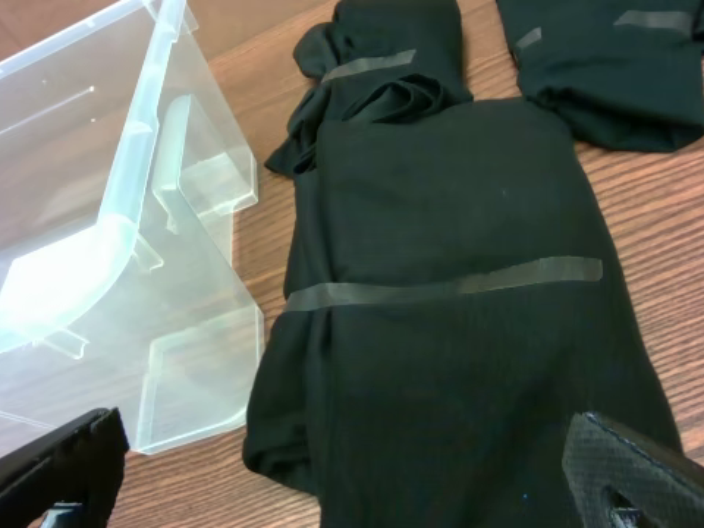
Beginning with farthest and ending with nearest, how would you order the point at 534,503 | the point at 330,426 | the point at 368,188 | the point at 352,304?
the point at 368,188, the point at 352,304, the point at 330,426, the point at 534,503

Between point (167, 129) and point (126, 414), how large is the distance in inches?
5.40

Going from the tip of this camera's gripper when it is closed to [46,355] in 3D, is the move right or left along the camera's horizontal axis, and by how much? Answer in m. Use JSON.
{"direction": "left", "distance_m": 0.102}

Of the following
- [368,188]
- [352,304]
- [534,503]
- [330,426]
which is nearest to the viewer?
[534,503]

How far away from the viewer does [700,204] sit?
236 millimetres

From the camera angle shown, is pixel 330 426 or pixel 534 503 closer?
pixel 534 503

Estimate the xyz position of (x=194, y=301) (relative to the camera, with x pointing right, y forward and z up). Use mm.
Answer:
(-67, 202, -16)

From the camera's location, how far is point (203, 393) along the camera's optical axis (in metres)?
0.218

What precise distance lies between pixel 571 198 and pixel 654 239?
2.19 inches

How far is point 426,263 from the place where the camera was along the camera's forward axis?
21.5cm

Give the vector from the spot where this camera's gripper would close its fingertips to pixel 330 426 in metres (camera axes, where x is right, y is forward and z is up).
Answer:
(-0.007, 0.096, -0.031)

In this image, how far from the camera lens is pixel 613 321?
17.9cm

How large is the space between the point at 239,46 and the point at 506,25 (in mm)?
317

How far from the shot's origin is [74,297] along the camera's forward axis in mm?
137

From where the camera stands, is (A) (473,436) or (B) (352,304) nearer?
(A) (473,436)

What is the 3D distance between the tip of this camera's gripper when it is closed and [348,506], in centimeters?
9.6

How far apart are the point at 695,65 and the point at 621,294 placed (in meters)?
0.165

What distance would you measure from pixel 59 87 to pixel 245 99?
16.1cm

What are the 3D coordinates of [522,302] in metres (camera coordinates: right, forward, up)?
(0.068, 0.192, -0.016)

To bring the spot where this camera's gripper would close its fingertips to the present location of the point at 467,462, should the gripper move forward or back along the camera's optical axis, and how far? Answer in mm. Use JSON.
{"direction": "forward", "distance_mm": 76}

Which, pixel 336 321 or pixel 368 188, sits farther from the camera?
pixel 368 188

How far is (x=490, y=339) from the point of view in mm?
188

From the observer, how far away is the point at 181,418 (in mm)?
231

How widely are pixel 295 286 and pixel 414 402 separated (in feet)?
0.286

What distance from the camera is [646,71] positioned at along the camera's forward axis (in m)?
0.261

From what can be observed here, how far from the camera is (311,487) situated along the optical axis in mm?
205

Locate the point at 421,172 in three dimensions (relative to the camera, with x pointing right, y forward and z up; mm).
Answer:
(36, 245, 47)
